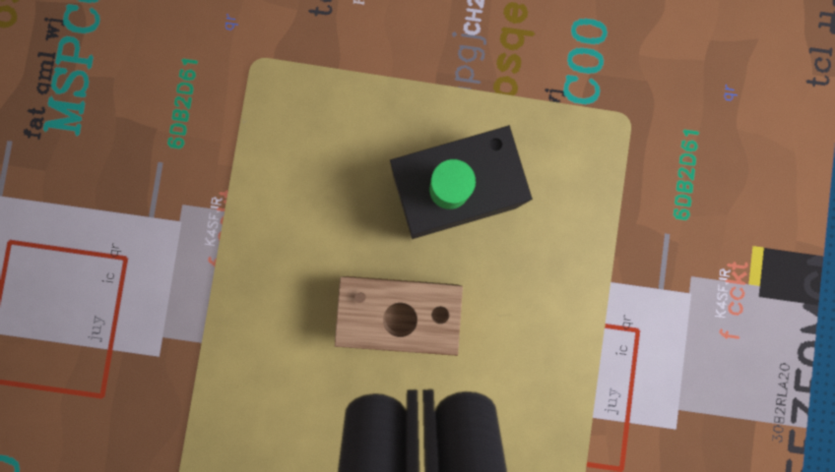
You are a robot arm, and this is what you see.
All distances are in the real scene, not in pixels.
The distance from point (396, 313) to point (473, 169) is 11.0 cm.
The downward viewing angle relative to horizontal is 87 degrees.
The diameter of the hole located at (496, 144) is 0.8 cm.
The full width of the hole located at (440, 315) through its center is 1.1 cm.
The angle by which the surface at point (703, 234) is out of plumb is 90 degrees.
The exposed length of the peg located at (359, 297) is 0.6 cm.
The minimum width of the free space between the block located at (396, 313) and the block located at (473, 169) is 2.9 cm.
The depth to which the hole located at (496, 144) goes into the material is 0.5 cm.
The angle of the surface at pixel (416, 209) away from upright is 90 degrees.
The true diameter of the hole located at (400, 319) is 2.2 cm.
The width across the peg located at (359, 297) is 0.6 cm.
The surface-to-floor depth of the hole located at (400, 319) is 2.4 cm.
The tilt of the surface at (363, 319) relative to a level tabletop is 0 degrees.
